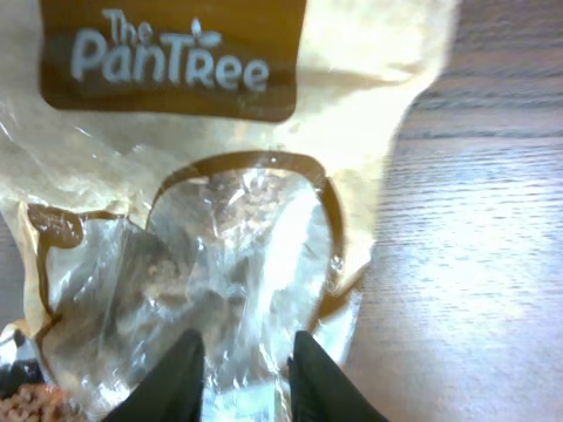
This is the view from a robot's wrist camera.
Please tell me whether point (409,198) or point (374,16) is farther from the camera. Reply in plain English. Point (409,198), I'd say.
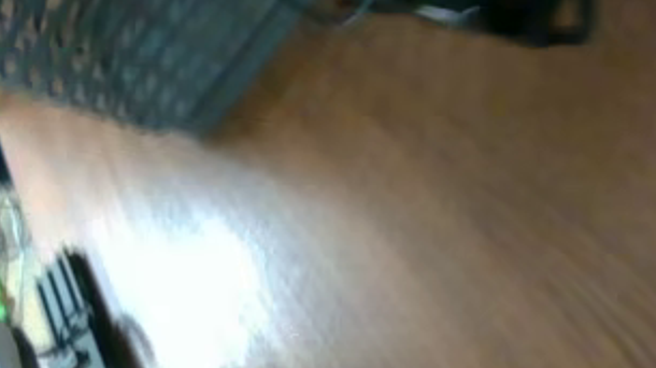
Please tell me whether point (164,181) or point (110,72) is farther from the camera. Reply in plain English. Point (164,181), I'd say.
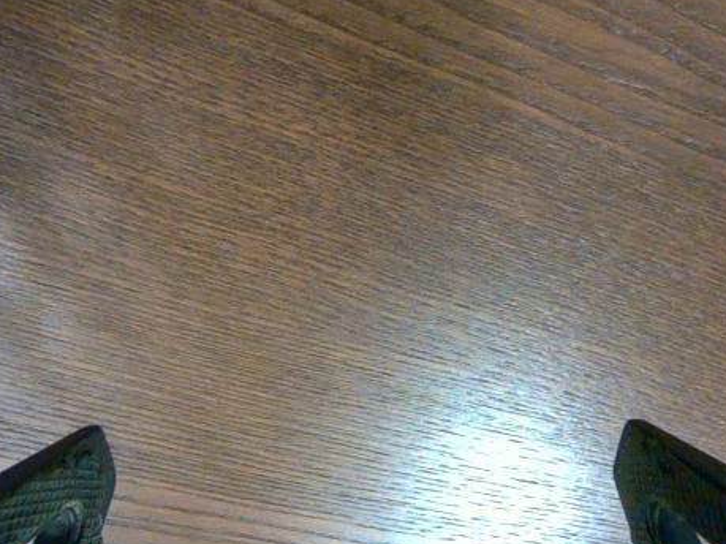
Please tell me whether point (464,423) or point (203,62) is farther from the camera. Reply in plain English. Point (464,423), I'd say.
